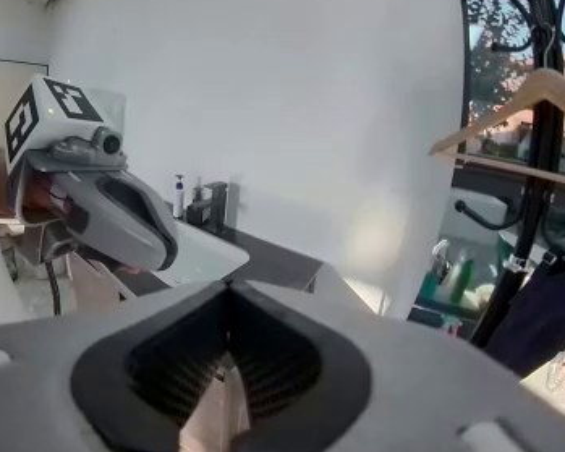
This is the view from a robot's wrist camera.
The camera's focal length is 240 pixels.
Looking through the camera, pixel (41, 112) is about 4 inches away.
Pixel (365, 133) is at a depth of 25 inches.
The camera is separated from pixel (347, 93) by 25 inches.
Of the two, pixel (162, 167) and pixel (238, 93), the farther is pixel (162, 167).
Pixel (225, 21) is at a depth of 27 inches.
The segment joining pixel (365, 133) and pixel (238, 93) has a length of 18 inches.
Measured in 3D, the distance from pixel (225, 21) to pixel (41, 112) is 35 inches.
